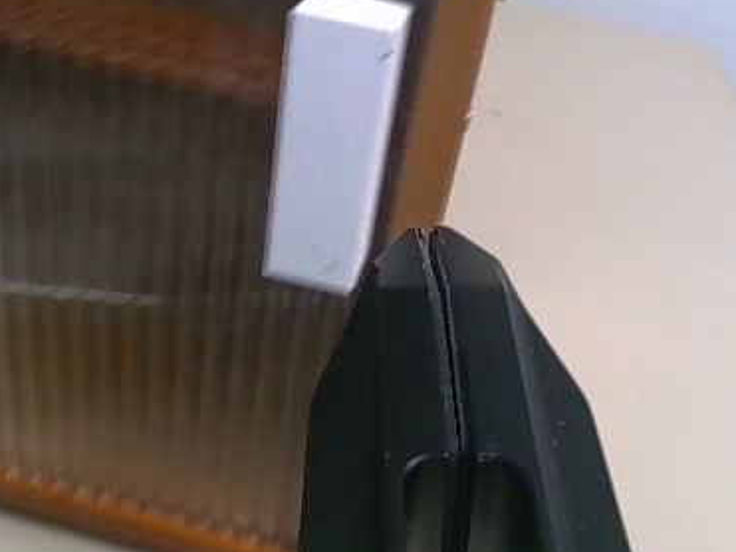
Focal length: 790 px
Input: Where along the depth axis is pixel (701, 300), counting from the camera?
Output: 42.6 cm.
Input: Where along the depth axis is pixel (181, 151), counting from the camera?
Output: 17.7 cm.
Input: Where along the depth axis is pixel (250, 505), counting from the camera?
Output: 24.2 cm.
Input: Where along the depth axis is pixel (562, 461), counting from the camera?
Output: 7.3 cm.
